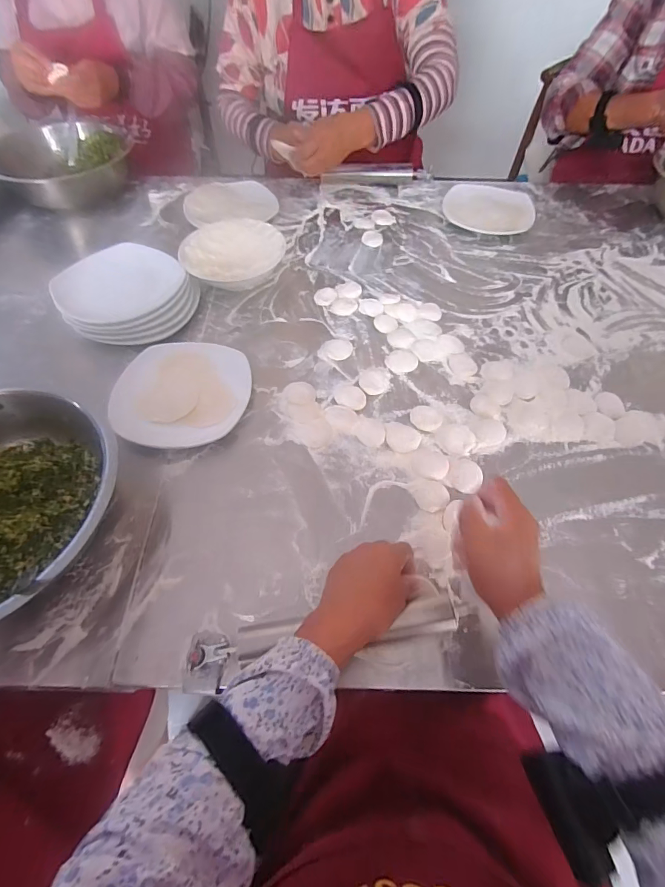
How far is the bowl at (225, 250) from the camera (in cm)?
69.6
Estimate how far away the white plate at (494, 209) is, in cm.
82.8
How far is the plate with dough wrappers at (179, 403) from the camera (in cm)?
55.1
